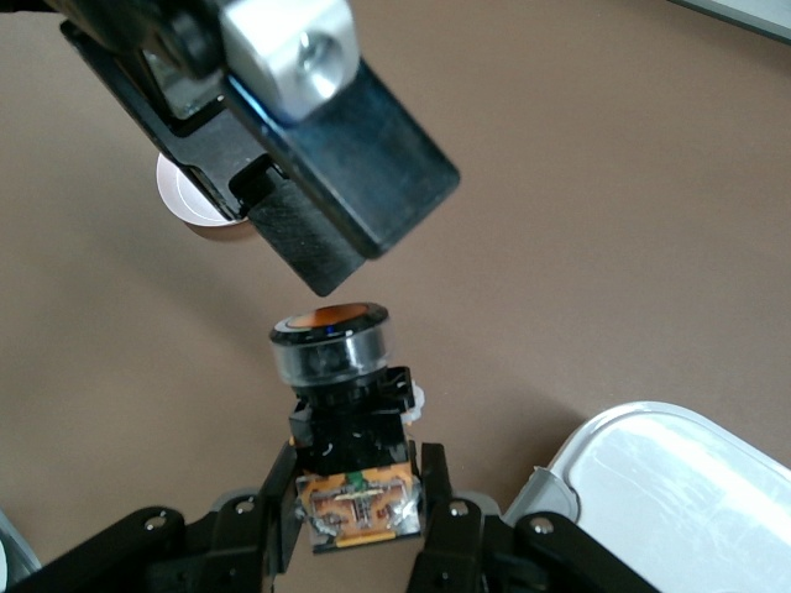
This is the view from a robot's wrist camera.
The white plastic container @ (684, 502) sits twenty-nine centimetres from the camera.
